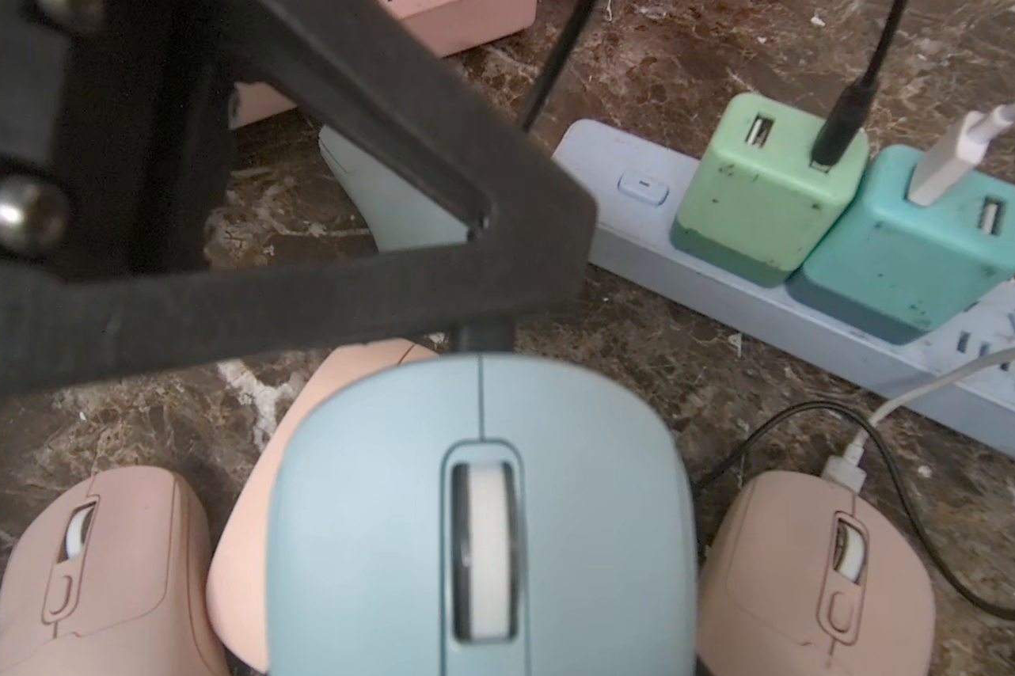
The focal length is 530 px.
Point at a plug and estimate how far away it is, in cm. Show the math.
Location: (764, 200)
Endpoints: (702, 160), (835, 220)
Apparent size = √((835 - 702)² + (220 - 160)²) = 146 px
True size ≈ 3.9 cm
Distance from the camera = focal length × true size / apparent size = 530 × 3.9 / 146 = 14.2 cm
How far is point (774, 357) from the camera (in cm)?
20.5
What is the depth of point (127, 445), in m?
0.208
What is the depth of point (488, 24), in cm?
26.0
